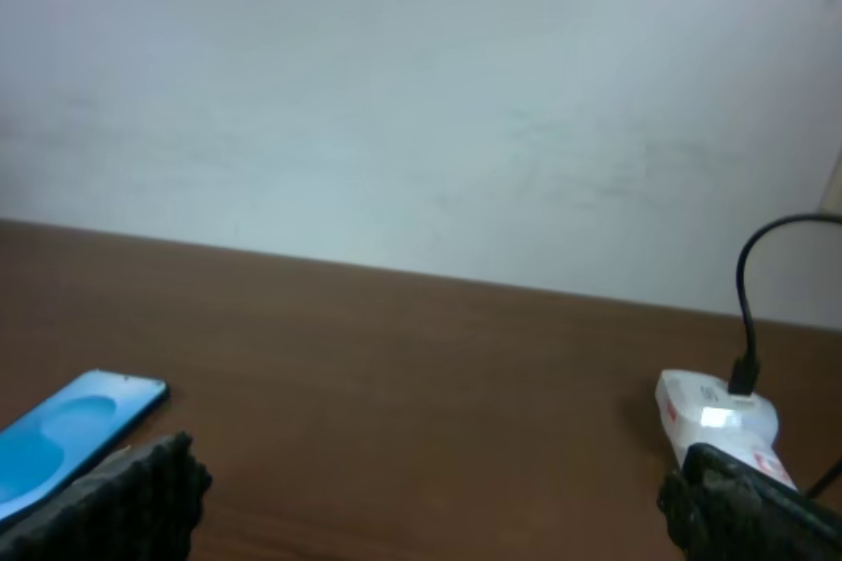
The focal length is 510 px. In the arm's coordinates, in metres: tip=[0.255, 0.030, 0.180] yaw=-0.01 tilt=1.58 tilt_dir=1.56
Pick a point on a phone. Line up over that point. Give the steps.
Phone: at (56, 443)
Spot straight below the gripper: below the image
Gap right in the image: about -0.243 m
Gap up in the image: about 0.184 m
Image right, in the arm's axes = (cos(yaw), sin(yaw)) = (cos(-0.01), sin(-0.01)) = (1.000, -0.010)
Image up, in the arm's axes = (-sin(yaw), cos(yaw)) = (0.010, 1.000)
Move = gap right * image right + gap up * image up = -0.243 * (1.000, -0.010) + 0.184 * (0.010, 1.000) = (-0.241, 0.186) m
New position = tip + move = (0.255, 0.030) + (-0.241, 0.186) = (0.014, 0.216) m
Distance to move = sqrt((-0.241)^2 + 0.186^2) = 0.304 m
Lined up already (within 0.02 m)? 0.304 >= 0.02, so no
